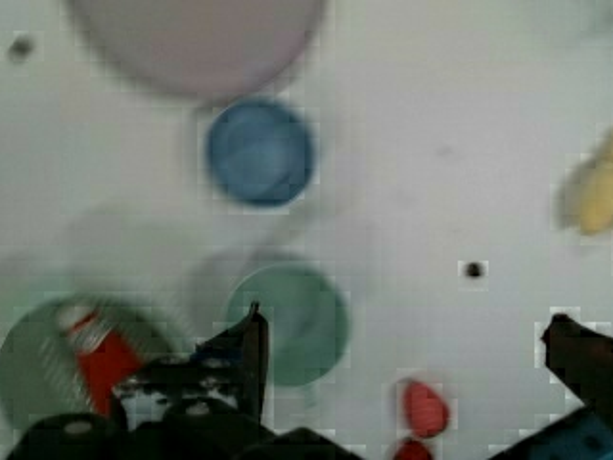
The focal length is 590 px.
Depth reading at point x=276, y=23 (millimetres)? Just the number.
581

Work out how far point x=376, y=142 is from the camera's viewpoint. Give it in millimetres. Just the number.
604

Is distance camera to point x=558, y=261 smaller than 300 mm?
no

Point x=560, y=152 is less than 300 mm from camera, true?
no

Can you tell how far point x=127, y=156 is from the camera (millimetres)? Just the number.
599

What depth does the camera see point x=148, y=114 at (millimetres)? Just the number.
600

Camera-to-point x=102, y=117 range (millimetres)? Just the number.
598

